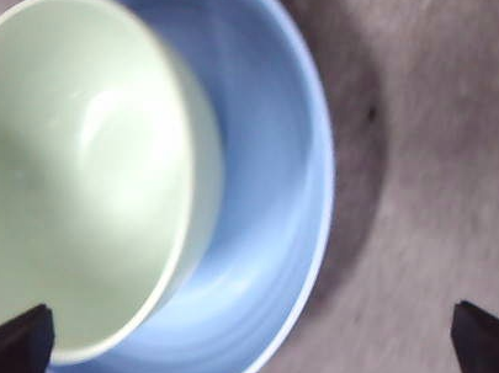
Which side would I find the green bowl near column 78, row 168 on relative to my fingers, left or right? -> Left
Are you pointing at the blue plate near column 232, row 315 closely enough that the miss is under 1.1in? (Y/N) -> N
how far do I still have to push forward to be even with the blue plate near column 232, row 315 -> Approximately 3.8in
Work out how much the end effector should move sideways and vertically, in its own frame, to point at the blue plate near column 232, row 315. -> Left: 0.4in, down: 2.6in
